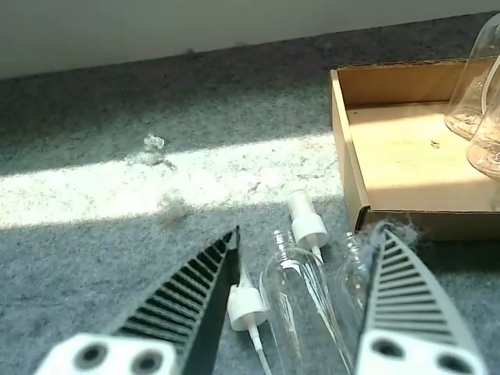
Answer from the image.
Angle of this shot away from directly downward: 39 degrees
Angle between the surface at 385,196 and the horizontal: 1 degree
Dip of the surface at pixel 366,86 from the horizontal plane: 83 degrees
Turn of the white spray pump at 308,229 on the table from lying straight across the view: 74 degrees
